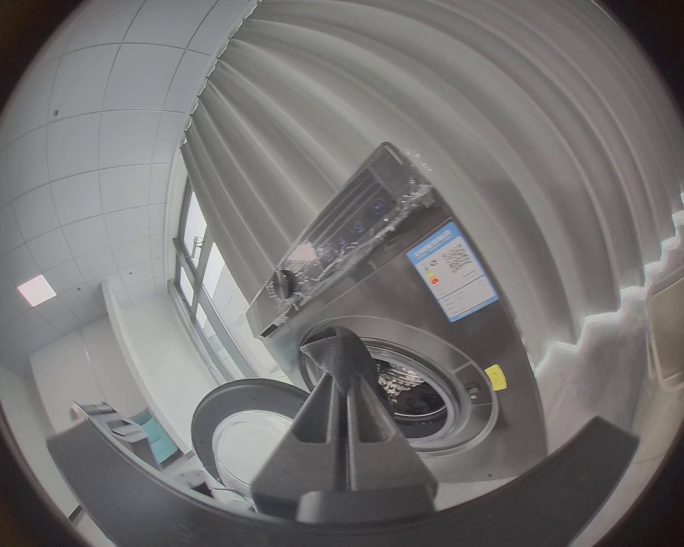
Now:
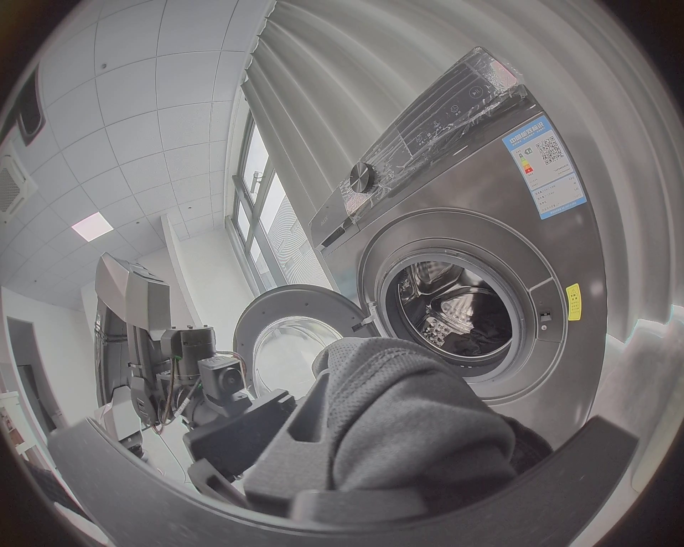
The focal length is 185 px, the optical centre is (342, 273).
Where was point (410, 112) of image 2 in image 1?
[318, 224]
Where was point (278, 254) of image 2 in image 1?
[225, 319]
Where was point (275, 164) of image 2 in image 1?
[213, 233]
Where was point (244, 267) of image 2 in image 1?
[191, 333]
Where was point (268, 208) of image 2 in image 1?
[210, 273]
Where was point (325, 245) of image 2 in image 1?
[264, 335]
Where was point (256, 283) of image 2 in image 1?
[205, 349]
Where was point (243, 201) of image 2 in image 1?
[184, 265]
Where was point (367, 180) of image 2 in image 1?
[288, 287]
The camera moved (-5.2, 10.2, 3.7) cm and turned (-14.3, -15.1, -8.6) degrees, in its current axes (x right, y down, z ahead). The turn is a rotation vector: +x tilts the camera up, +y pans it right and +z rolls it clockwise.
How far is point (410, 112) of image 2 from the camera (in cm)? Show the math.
Same point in image 1: (318, 224)
Lens distortion: too large to triangulate
Depth by eye ≈ 21.7 cm
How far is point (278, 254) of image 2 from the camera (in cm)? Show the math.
Same point in image 1: (225, 319)
Lens distortion: too large to triangulate
Depth by eye ≈ 260.1 cm
